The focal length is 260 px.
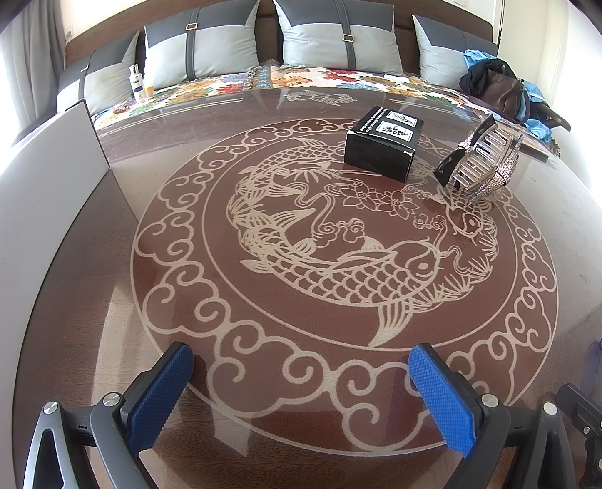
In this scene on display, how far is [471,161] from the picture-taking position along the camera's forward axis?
0.562 ft

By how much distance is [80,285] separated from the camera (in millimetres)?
134

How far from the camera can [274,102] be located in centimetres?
35.1

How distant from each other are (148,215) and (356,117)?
274mm

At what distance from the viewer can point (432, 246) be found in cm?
15.6

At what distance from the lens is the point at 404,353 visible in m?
0.11

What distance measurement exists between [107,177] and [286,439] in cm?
31.3

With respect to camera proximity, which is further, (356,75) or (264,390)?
(356,75)

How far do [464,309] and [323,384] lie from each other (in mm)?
93

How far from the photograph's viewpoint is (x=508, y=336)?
0.11 metres

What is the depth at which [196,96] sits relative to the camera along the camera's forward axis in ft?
2.18

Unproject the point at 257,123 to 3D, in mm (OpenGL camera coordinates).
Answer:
(-53, 151, -290)

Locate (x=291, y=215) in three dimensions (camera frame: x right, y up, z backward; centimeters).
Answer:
(-0.7, 2.0, -17.3)

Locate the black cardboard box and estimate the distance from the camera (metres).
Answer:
(383, 143), 0.185 metres

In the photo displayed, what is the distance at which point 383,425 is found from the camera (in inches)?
3.42

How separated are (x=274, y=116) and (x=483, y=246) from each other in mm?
278

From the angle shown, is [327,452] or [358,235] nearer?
[327,452]

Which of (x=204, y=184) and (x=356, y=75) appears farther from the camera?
(x=356, y=75)
